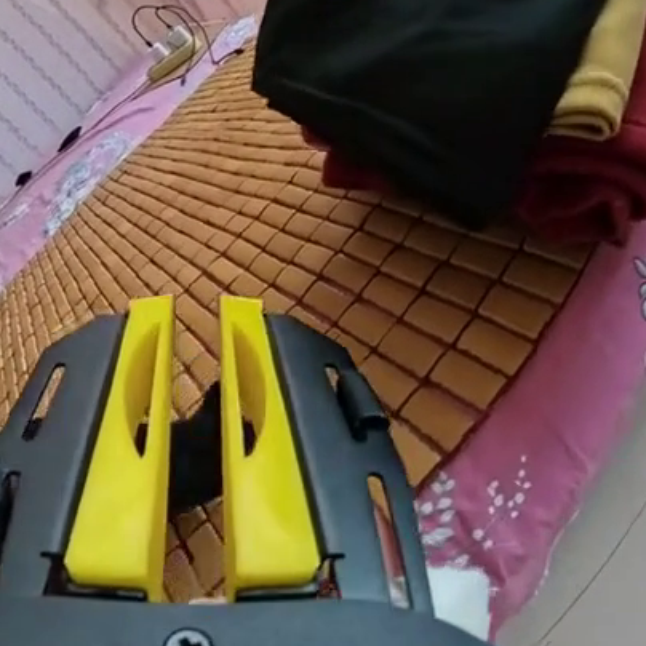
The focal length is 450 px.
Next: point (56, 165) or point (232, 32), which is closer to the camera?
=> Point (232, 32).
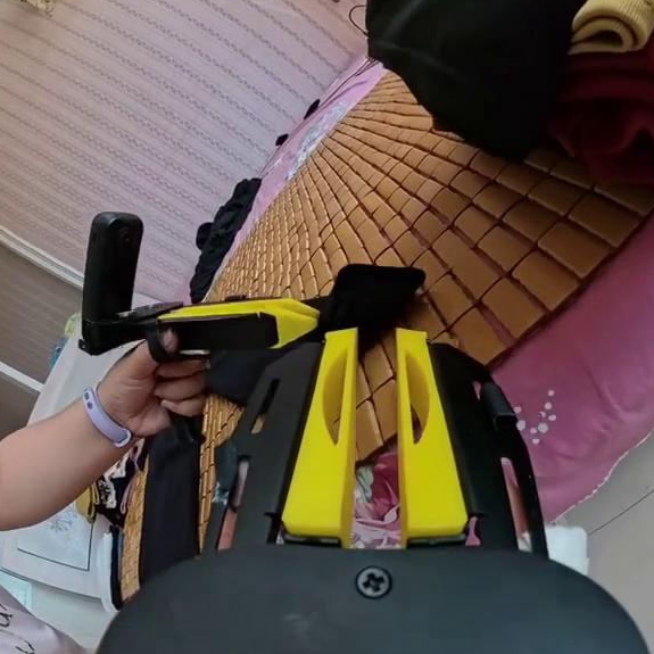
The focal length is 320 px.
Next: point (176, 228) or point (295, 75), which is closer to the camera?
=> Point (295, 75).
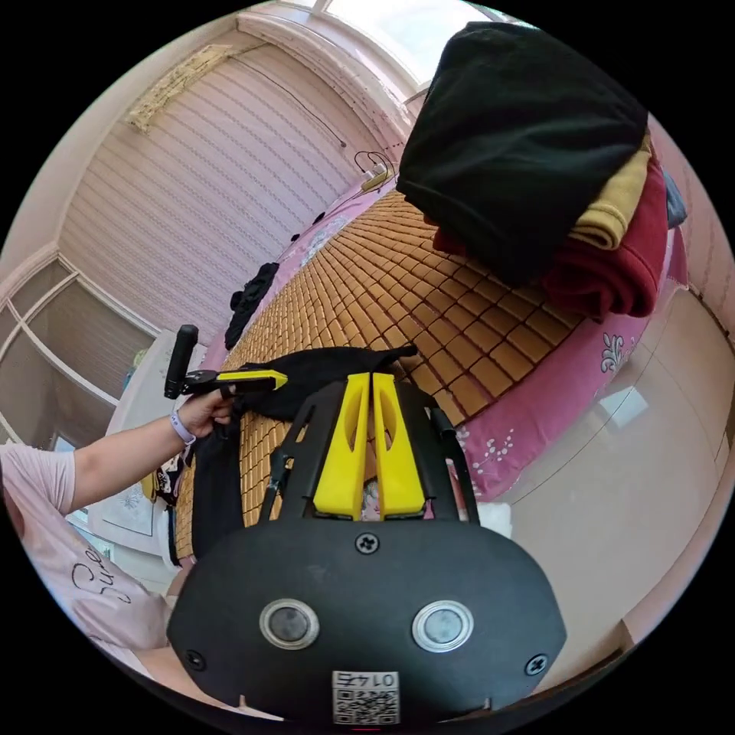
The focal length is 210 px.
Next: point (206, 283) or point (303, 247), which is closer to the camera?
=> Point (303, 247).
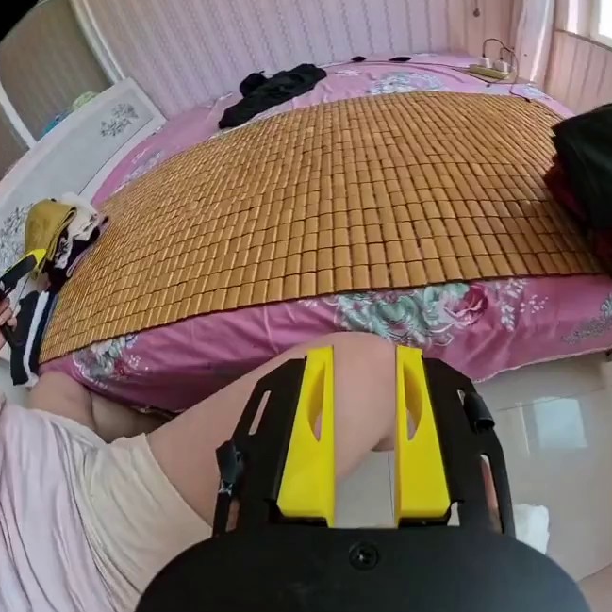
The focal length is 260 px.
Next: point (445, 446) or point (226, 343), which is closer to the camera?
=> Point (445, 446).
